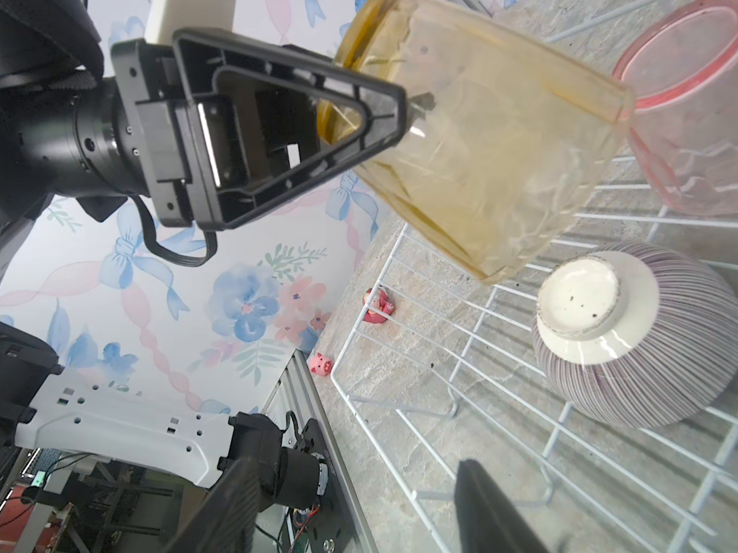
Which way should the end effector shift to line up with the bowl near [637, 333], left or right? Right.
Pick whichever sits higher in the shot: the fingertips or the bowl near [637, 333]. The bowl near [637, 333].
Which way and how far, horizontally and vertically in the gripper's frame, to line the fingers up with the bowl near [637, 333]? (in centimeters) 15.1cm to the right, 2.8cm down.
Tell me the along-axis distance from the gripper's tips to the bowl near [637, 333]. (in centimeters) 9.6cm.
